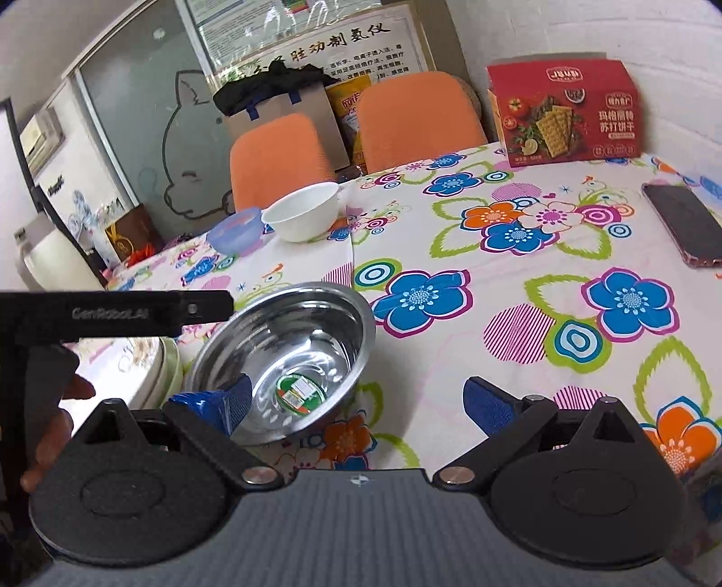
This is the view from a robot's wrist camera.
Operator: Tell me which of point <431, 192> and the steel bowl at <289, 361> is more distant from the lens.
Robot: point <431, 192>
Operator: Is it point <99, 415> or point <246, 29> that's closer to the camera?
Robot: point <99, 415>
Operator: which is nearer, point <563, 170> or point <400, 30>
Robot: point <563, 170>
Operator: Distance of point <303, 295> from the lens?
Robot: 0.235 metres
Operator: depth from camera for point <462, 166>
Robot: 0.486 metres
